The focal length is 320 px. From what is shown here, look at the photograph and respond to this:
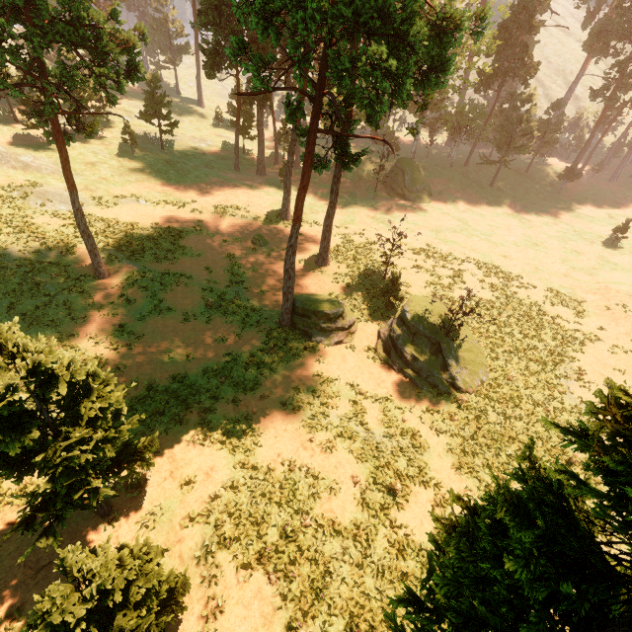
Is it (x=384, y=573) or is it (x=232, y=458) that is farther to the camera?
(x=232, y=458)

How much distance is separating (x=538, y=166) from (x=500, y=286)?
4766cm

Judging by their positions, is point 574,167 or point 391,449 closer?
point 391,449

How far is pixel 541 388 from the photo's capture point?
21.5m

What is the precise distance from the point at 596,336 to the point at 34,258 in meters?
44.1

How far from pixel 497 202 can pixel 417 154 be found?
18.7 meters

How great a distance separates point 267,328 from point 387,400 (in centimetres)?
973

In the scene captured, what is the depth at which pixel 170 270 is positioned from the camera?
84.1 feet

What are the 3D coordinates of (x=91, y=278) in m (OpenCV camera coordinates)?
(-16.18, -2.67, 22.77)

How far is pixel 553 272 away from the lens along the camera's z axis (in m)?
35.1

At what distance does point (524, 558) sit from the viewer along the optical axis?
4270mm

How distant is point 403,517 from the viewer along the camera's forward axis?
14062 millimetres

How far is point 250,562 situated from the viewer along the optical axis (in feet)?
37.3

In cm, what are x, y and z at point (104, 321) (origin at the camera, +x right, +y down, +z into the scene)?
(-1380, 35, 2059)

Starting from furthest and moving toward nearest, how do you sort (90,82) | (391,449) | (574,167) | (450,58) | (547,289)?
(574,167)
(90,82)
(547,289)
(391,449)
(450,58)

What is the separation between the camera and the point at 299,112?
12555 millimetres

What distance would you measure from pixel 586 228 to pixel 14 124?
76737mm

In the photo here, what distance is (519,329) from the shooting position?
26.3m

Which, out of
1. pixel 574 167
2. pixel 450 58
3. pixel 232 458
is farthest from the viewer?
pixel 574 167

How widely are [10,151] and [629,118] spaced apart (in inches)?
4799

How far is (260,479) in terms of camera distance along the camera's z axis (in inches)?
560

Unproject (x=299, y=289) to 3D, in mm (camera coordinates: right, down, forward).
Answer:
(-1418, -2277, 27500)

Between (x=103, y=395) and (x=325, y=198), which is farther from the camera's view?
(x=325, y=198)
